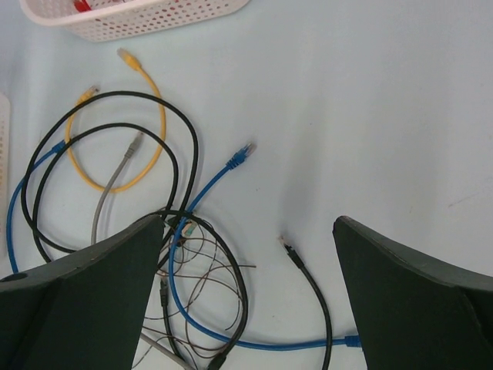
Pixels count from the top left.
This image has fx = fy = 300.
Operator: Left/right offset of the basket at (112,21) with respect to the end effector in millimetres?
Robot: left: 185
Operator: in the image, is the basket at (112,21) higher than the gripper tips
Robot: yes
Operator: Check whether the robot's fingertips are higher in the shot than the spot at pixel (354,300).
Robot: yes
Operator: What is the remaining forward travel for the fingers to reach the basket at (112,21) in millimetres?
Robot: 346
